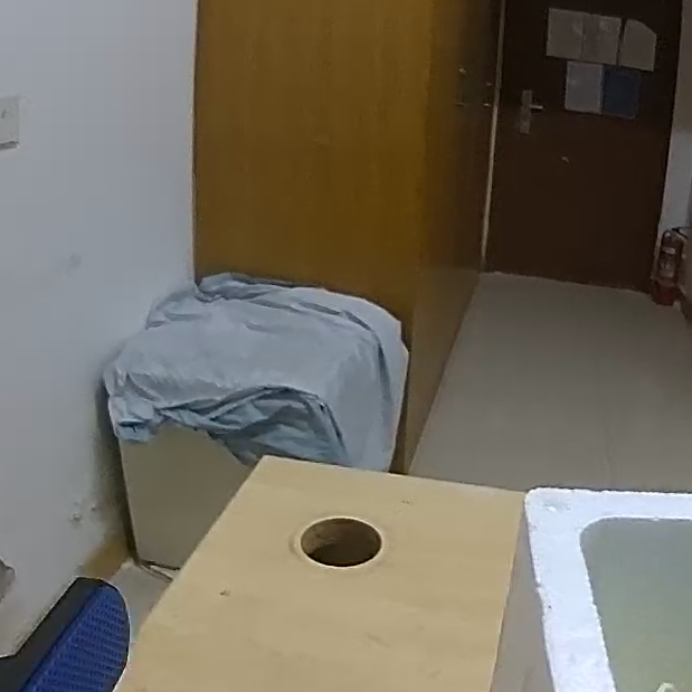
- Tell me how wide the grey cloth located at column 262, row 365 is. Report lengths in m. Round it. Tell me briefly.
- Edge to edge, the grey cloth located at column 262, row 365 spans 0.7 meters.
